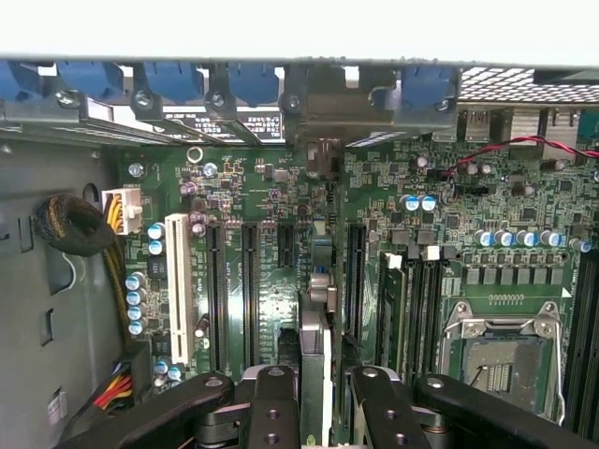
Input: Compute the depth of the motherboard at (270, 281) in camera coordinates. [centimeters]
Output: 21.9 centimeters
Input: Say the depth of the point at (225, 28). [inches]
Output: 2.3 inches
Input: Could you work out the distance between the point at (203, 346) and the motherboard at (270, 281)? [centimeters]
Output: 5.8 centimeters
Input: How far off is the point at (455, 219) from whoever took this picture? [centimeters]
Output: 21.6 centimeters
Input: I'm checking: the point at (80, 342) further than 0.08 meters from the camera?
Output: yes
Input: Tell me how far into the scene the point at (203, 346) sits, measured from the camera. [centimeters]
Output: 22.3 centimeters
